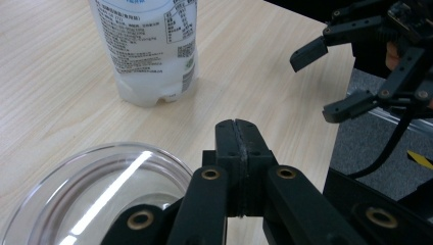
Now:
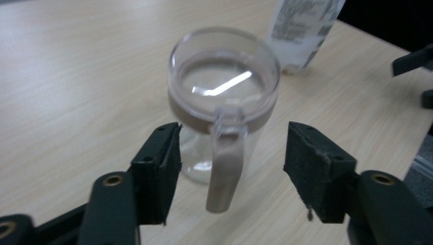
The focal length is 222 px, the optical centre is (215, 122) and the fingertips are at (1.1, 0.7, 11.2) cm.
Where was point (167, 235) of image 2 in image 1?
out of view
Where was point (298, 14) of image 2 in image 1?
[131, 43]
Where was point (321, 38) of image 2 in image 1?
[185, 58]
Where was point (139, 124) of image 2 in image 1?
out of view
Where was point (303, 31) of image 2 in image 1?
[155, 58]
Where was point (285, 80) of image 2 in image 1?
[165, 113]
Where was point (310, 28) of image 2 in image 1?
[162, 53]
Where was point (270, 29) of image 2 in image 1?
[110, 60]
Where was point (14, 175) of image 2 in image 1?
out of view
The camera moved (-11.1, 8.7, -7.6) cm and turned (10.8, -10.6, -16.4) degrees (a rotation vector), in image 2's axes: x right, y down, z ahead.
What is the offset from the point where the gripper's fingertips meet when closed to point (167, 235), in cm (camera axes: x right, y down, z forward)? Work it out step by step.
Same point in image 1: out of view, so can't triangulate
Depth by eye ≈ 17.2 cm
Right of the camera = (x − centre x) × depth ÷ focal length = (167 − 215) × 17.2 ÷ 222 = -3.7 cm
Down from the camera = (y − centre y) × depth ÷ focal length = (235 − 122) × 17.2 ÷ 222 = 8.8 cm
From the fingertips = (right, down, depth) − fingertips = (-3.7, 8.8, 17.2) − (1.1, 0.7, 11.2) = (-4.8, 8.1, 6.0) cm
Between the fingers? no
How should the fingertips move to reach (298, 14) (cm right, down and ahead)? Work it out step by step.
Same point in image 1: (131, 43)
Lens distortion: small
Corrected for the turn = (131, 43) rotated by (-10.8, 10.6, 16.4) degrees = (195, 77)
Parallax in x = 195 − 298 = -103 px
Pixels from centre = 195 − 215 = -20 px
Depth = (focal length × move right − pixels from centre × move ahead) ÷ parallax = (222 × (-11.1) − (-20) × (-7.6)) ÷ (-103) = (-2464.2 − 152) ÷ (-103) = -2616.2 ÷ (-103) = 25.4 cm
Right of the camera ≈ 9.6 cm
Down from the camera ≈ -12.4 cm
From the fingertips = (right, down, depth) − fingertips = (9.6, -12.4, 25.4) − (1.1, 0.7, 11.2) = (8.5, -13.1, 14.2) cm
Between the fingers? no
